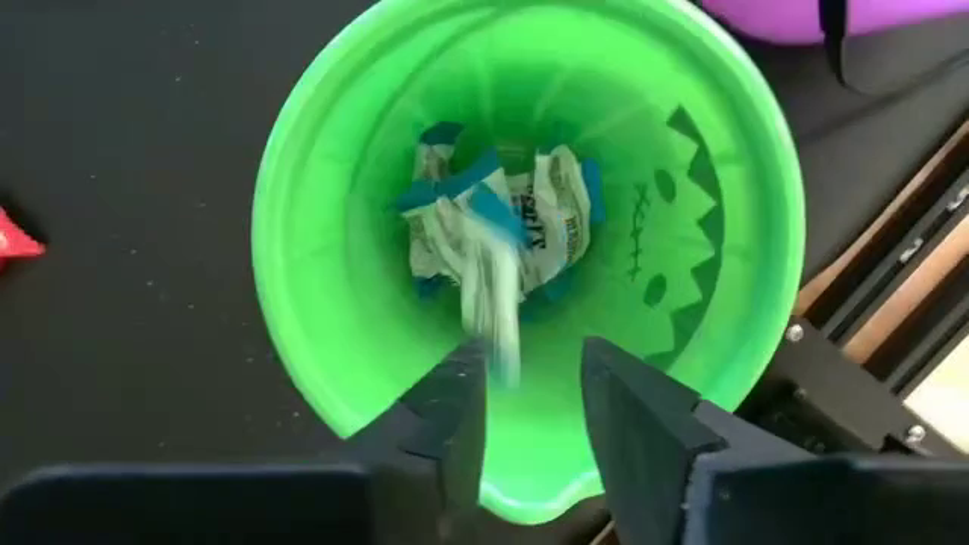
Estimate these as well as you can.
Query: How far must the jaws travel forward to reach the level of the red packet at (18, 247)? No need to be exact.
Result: Ignoring sideways offset, the red packet at (18, 247) is ahead of the fingertips along the gripper's pointing direction by 0.15 m.
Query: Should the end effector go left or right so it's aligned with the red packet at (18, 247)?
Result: Measured against the claw, the red packet at (18, 247) lies left.
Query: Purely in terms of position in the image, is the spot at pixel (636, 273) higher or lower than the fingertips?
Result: The spot at pixel (636, 273) is higher in the image.
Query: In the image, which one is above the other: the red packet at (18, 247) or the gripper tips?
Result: The red packet at (18, 247) appears above the gripper tips in the image.
